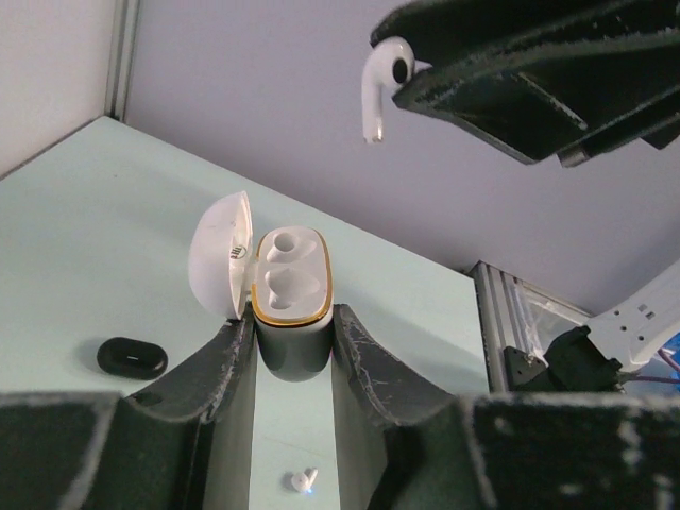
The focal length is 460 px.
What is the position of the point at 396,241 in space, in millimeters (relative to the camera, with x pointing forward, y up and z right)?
(891, 26, 106)

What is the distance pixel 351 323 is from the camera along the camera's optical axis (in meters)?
0.125

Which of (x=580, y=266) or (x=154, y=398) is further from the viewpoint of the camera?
(x=580, y=266)

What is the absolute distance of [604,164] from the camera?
758mm

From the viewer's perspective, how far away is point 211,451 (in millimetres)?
61

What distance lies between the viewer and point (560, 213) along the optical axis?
815mm

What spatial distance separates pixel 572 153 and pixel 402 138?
0.600 m

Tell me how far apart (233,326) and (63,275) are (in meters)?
0.462

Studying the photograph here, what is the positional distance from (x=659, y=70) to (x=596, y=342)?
469mm

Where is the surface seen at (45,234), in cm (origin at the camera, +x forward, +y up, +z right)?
(51.6, 2.5, -35.2)

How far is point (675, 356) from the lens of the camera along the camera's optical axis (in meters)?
0.861

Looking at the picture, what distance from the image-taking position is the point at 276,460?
442 mm

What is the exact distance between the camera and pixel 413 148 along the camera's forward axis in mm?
779

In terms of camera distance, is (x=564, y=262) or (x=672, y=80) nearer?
(x=672, y=80)

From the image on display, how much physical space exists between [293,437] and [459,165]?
52.8 cm

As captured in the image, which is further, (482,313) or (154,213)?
(482,313)

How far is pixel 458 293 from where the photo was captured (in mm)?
790
